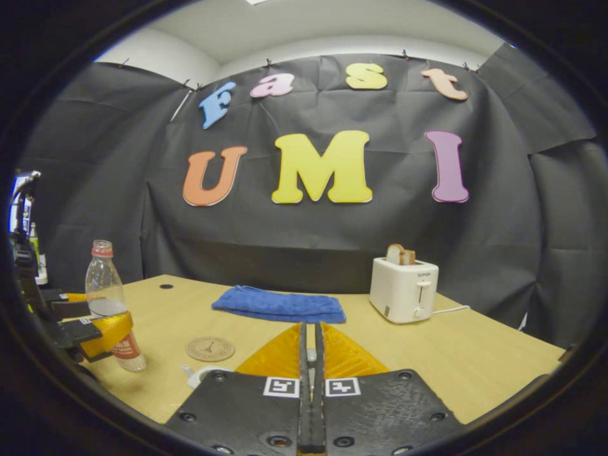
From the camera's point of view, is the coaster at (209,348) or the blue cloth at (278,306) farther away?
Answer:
the blue cloth
